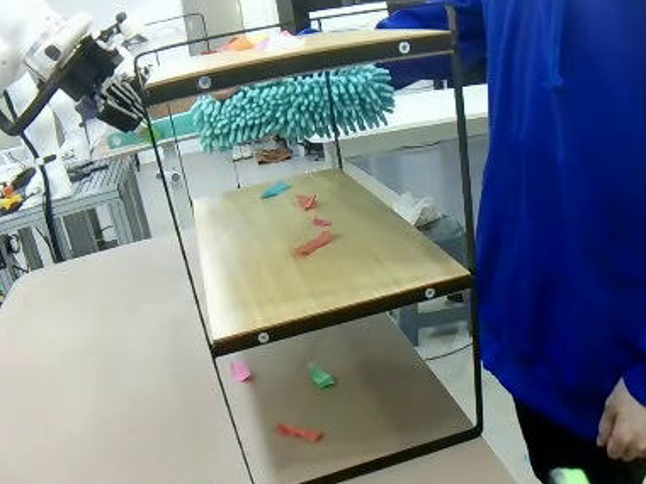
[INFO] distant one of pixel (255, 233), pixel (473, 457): Pixel (255, 233)
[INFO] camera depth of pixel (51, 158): 2.29 m
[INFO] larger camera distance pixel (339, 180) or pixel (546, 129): Pixel (339, 180)
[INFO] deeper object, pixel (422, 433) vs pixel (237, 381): Pixel (237, 381)
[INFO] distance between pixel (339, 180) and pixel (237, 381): 0.27 m
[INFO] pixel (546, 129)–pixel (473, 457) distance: 0.34 m
